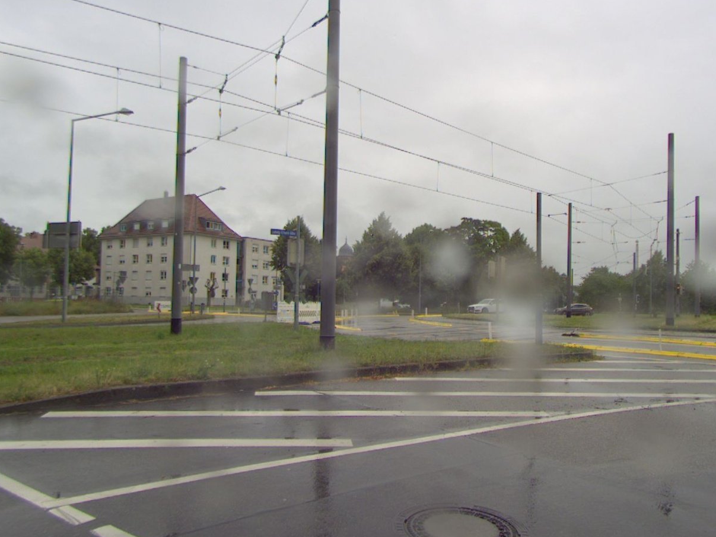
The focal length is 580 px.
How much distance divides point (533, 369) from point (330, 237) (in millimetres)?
4964

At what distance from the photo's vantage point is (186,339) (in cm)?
1535

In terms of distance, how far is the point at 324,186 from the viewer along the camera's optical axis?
12627 mm

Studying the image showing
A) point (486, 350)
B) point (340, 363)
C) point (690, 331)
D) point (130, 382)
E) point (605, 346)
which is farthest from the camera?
point (690, 331)

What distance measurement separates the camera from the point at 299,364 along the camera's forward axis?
29.0 ft

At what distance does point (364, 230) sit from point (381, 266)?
5.29 metres

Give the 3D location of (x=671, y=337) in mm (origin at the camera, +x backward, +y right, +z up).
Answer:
(-17993, 9804, -2085)

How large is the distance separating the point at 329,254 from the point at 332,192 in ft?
4.28

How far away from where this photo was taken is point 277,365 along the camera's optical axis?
8.63 m

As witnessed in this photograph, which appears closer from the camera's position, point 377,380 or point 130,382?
point 130,382

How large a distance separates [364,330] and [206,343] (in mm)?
5583

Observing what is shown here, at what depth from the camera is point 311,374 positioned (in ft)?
28.5

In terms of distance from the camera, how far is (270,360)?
894cm

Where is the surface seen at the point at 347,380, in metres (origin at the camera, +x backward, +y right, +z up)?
(-8.79, -0.15, -1.62)

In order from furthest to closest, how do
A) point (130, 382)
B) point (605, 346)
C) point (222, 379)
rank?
point (605, 346), point (222, 379), point (130, 382)

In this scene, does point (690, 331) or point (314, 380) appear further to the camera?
point (690, 331)

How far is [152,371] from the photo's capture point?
7.80m

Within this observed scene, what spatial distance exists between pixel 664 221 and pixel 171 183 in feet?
70.8

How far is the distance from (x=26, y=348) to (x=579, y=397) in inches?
459

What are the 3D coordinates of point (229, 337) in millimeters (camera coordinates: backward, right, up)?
(-16208, -3547, -1845)

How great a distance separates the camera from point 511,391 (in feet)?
26.0

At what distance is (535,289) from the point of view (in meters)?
13.5

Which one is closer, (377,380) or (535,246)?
(377,380)
